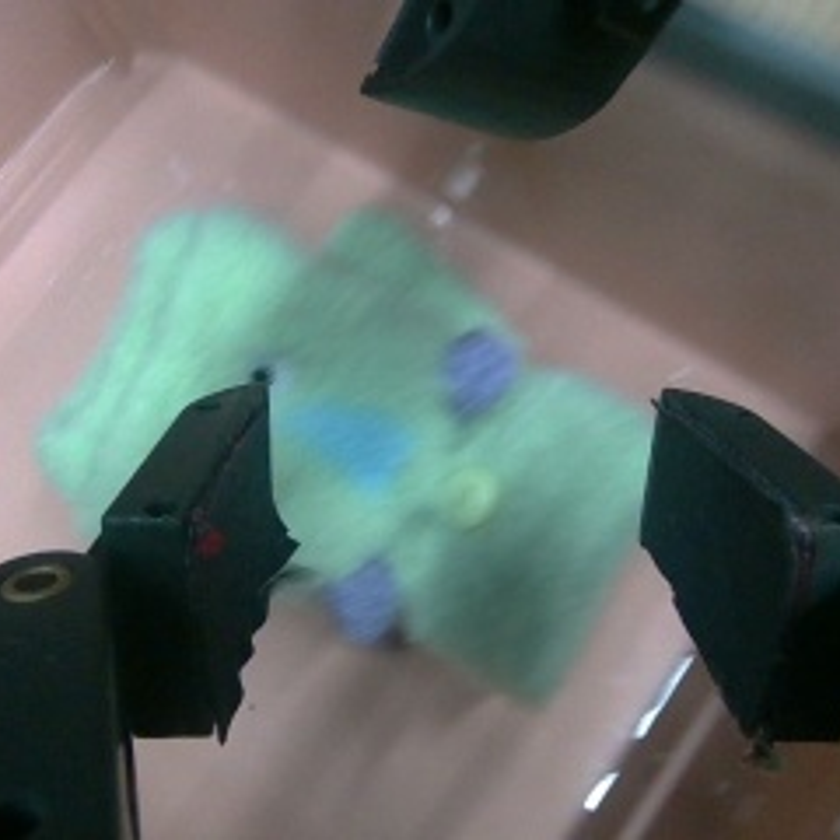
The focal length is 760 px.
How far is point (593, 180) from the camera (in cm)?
15.2
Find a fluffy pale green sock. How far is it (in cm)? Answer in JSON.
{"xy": [460, 460], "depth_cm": 14.0}
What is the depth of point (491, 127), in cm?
8.0
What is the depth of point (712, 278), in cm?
15.3
